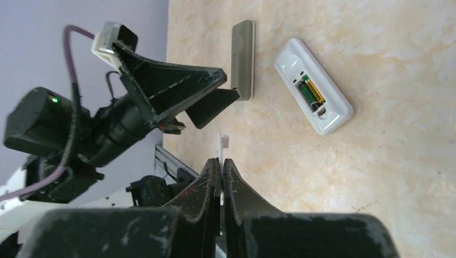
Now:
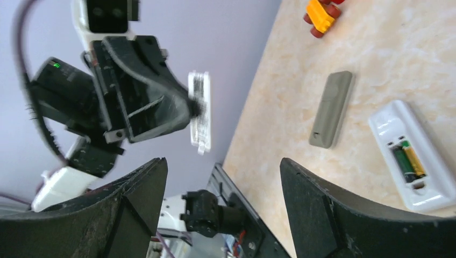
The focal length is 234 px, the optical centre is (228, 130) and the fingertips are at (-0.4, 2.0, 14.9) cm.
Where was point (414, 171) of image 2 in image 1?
[317, 100]
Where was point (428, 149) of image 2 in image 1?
[323, 77]
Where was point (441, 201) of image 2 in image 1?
[339, 120]
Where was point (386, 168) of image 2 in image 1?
[297, 103]
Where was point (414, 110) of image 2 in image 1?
[307, 45]
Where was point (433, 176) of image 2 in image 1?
[329, 100]
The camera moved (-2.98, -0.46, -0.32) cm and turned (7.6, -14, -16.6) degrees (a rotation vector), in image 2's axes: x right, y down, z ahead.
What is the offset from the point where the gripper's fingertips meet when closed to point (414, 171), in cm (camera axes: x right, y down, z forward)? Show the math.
Match in image 1: (317, 100)
Lens distortion: small, but there's too little parallax to triangulate reliably
Estimated depth ≈ 24.4 cm
Right of the camera ≈ 19.8 cm
Down from the camera ≈ 4.3 cm
From the fingertips = (right, down, depth) - fingertips = (19.8, 4.3, 24.4) - (-0.4, 2.0, 14.9) = (20.2, 2.3, 9.5) cm
Would closing now pinch that exact spot? no
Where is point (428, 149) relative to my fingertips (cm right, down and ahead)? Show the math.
Match in image 1: (323, 77)
Lens distortion: too large to triangulate
Estimated depth ≈ 24.1 cm
Right of the camera ≈ 21.1 cm
Down from the camera ≈ 1.9 cm
From the fingertips = (right, down, depth) - fingertips = (21.1, 1.9, 24.1) - (-0.4, 2.0, 14.9) = (21.5, -0.1, 9.2) cm
Would closing now pinch that exact spot? no
